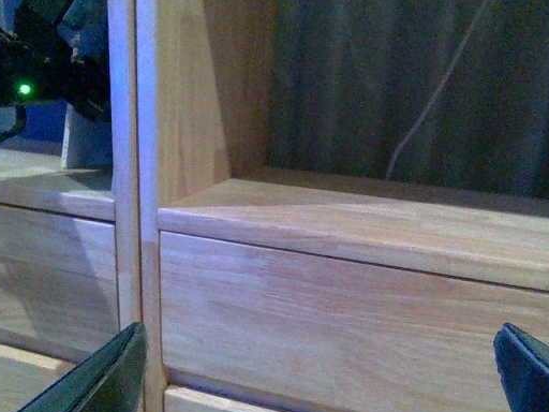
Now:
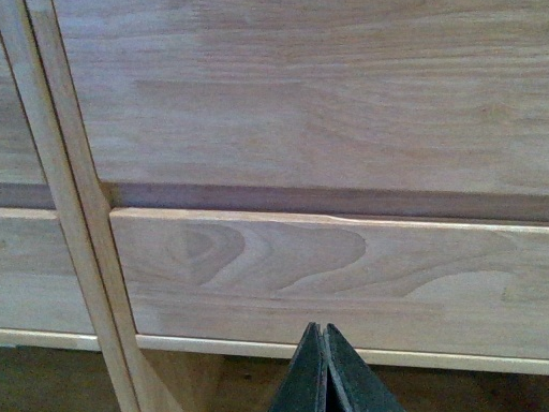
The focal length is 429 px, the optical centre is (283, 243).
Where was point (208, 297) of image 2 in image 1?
out of view
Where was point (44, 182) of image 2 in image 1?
hidden
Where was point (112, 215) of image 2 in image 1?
[167, 392]
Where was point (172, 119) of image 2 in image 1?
[232, 333]
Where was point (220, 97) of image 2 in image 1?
[274, 324]
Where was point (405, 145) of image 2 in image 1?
[430, 392]
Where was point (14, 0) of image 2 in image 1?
[132, 233]
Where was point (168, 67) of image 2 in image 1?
[237, 296]
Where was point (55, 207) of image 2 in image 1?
hidden
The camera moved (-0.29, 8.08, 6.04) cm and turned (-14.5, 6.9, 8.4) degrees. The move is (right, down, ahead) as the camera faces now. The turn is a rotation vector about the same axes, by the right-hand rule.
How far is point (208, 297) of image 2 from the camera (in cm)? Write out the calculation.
Match in image 1: out of view, so can't triangulate
Estimated depth ≈ 39.0 cm
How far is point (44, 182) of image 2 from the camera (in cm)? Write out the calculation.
Match in image 1: hidden, so can't triangulate
Estimated depth ≈ 34.2 cm
